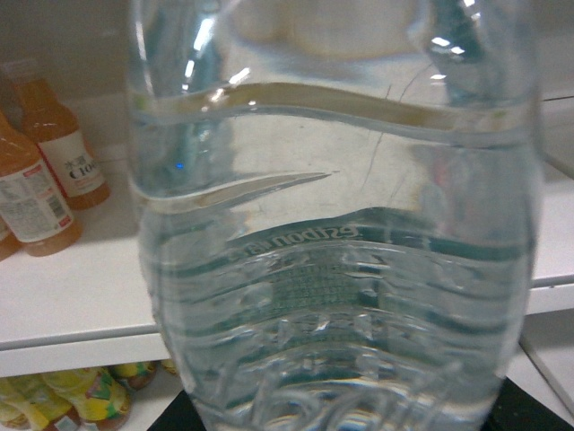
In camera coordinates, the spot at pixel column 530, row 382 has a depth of 54.5 centimetres.
